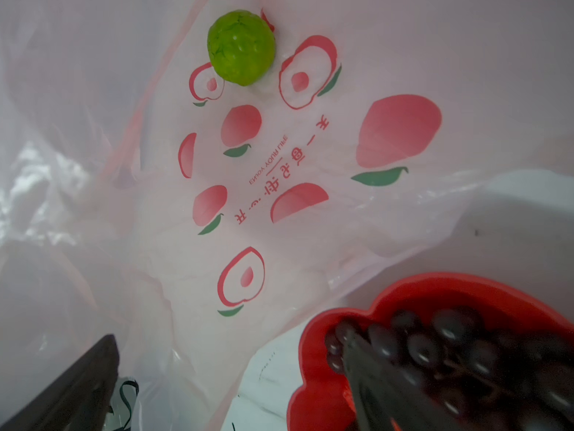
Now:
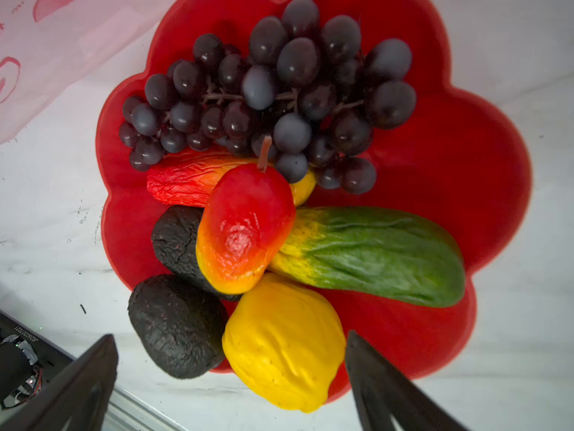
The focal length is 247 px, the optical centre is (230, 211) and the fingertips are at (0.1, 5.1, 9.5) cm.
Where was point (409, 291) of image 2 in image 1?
out of view
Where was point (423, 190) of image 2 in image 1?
out of view
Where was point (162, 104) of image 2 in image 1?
[393, 360]
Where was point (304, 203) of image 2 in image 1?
out of view
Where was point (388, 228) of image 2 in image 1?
out of view
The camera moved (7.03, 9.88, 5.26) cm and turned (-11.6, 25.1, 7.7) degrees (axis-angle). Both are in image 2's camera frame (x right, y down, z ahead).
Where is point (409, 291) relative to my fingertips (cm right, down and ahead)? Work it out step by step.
In image 1: out of view, so can't triangulate
Estimated depth ~ 12.1 cm
Right of the camera ~ 8.8 cm
Down from the camera ~ 3.7 cm
Offset = (right, down, depth) - fingertips = (8.8, 3.7, 12.1) - (0.1, 5.1, 9.5) = (8.7, -1.4, 2.6) cm
Would closing now pinch that exact spot? no
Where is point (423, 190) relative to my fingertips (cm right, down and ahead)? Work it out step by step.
In image 1: out of view, so can't triangulate
Estimated depth ~ 14.5 cm
Right of the camera ~ 11.4 cm
Down from the camera ~ -1.1 cm
Offset = (right, down, depth) - fingertips = (11.4, -1.1, 14.5) - (0.1, 5.1, 9.5) = (11.3, -6.2, 5.0) cm
Would closing now pinch that exact spot? no
